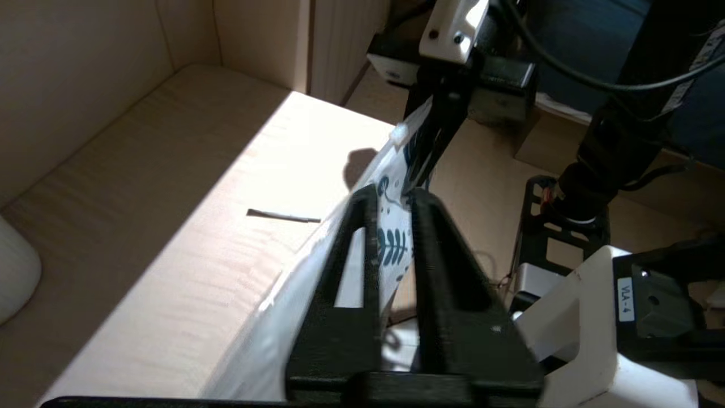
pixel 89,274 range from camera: 31.0 cm
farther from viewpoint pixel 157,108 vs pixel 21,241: pixel 157,108
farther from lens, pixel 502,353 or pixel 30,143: pixel 30,143
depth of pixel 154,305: 30.3 cm
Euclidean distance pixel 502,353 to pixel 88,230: 38.0 cm
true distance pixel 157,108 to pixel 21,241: 20.7 cm
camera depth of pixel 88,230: 33.3 cm
